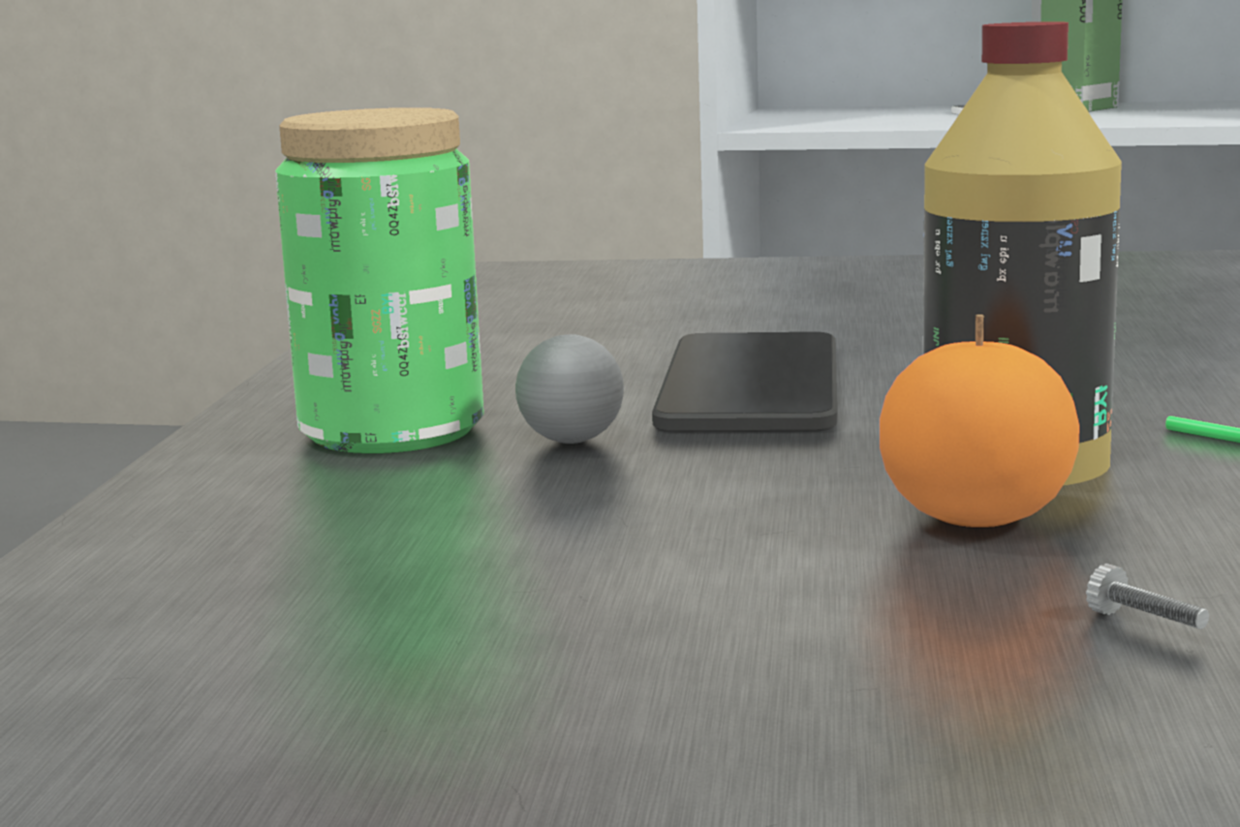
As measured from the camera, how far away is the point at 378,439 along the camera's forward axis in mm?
689

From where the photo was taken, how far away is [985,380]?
1.819 ft

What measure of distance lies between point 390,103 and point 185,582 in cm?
363.4

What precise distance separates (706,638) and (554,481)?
0.167 metres

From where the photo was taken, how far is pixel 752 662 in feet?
1.565

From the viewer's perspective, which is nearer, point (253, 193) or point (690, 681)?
point (690, 681)

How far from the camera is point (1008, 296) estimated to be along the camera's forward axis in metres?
0.605

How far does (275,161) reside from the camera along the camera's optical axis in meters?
4.185

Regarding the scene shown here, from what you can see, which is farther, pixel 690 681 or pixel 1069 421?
pixel 1069 421

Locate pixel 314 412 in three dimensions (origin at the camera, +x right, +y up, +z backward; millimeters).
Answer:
(-124, 1, -698)

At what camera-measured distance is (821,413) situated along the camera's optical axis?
702 mm

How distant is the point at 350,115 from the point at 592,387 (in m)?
0.149

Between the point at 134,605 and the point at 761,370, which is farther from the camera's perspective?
the point at 761,370

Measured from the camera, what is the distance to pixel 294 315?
2.281 feet

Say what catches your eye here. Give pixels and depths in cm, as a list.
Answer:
- jar (380, 278): 67.3 cm
- ball (570, 388): 67.6 cm

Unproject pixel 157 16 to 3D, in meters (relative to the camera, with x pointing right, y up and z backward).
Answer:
(-1.117, 0.958, -4.159)

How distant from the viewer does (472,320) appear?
0.706 m
